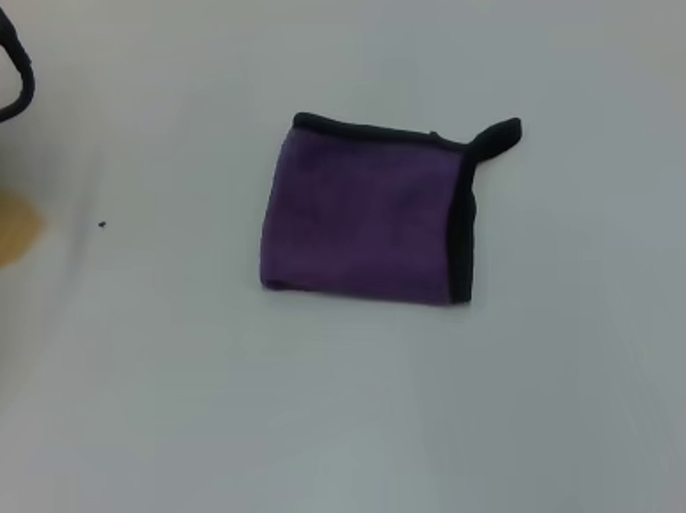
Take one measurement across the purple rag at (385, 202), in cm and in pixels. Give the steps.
Actual span ~ 11.3 cm
Endpoints: (272, 191), (475, 212)
Span in the image = sqrt((475 - 272)**2 + (212 - 191)**2) = 204 px
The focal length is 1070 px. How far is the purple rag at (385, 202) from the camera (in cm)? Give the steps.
Depth = focal length * actual span / span in the image = 1070 * 11.3 / 204 = 59.3 cm
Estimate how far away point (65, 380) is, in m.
0.54
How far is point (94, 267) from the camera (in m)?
0.58
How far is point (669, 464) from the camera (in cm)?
52.1
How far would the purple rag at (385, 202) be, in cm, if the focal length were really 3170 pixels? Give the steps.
Depth = focal length * actual span / span in the image = 3170 * 11.3 / 204 = 175.6 cm
